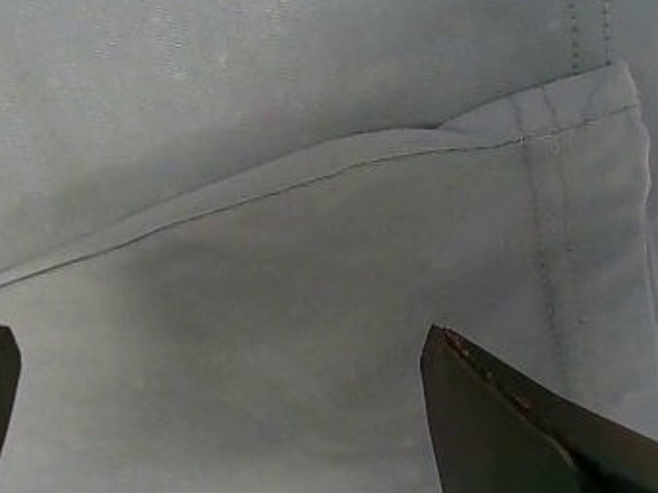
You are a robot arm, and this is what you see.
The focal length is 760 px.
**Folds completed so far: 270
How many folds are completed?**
270 folds

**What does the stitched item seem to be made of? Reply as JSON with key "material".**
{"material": "fabric"}

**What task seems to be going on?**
Handling or folding a garment

**State the lateral offset of the spot at pixel [117, 41] with respect to the gripper tips.**
left by 2.5 centimetres

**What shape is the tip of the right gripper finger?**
Pointed, like a wedge

